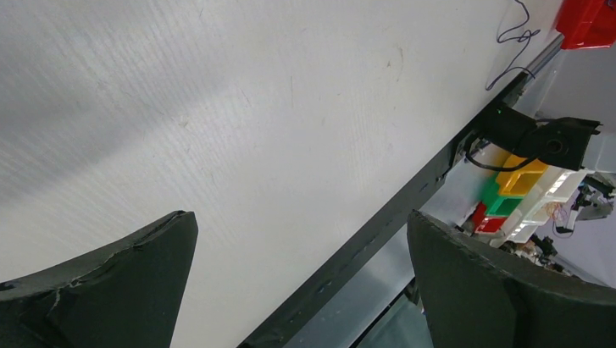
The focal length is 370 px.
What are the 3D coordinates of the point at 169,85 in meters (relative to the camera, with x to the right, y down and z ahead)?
(-0.070, -0.045, 0.180)

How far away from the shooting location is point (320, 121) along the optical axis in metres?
0.288

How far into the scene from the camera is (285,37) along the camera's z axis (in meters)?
0.216

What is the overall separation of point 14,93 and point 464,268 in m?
0.171

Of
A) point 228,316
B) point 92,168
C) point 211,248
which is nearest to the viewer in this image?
point 92,168

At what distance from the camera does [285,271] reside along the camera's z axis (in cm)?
39.6

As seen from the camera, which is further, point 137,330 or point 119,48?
point 119,48

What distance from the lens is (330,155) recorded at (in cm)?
32.7

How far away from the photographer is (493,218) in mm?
1114

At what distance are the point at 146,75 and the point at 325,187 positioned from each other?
21.6 cm

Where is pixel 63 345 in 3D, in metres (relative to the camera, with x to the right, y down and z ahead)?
(-0.046, 0.032, 0.067)

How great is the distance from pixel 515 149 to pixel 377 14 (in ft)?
1.377

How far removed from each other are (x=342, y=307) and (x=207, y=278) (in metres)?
0.410

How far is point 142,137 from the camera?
0.187 m

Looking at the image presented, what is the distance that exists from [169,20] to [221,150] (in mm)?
87

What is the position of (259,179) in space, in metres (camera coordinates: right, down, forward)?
(-0.037, 0.004, 0.275)

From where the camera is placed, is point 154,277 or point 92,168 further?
point 92,168

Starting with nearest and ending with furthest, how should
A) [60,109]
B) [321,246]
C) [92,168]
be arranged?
[60,109], [92,168], [321,246]

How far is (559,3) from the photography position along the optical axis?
0.534 m

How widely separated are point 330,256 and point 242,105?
0.974ft

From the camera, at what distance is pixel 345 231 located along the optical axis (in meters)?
0.453

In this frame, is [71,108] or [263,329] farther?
[263,329]

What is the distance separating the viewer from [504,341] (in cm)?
7.6
